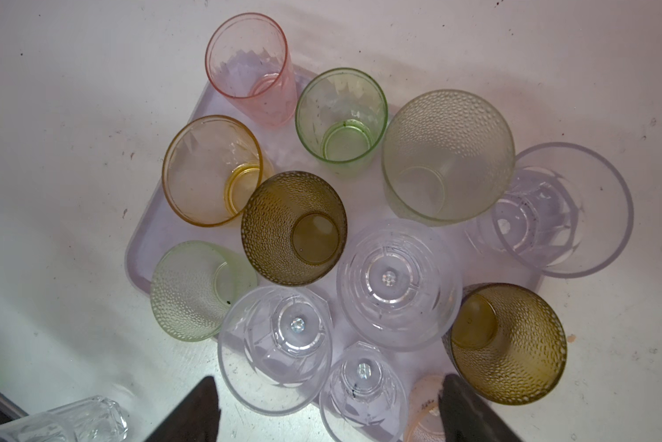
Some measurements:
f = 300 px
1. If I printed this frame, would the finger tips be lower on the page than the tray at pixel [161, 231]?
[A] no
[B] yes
B
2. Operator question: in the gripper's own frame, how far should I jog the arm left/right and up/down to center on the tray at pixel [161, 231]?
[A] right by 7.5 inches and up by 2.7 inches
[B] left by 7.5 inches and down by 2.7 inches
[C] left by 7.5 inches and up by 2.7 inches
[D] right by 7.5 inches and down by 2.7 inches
B
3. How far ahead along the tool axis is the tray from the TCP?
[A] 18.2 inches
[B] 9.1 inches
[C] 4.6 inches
B
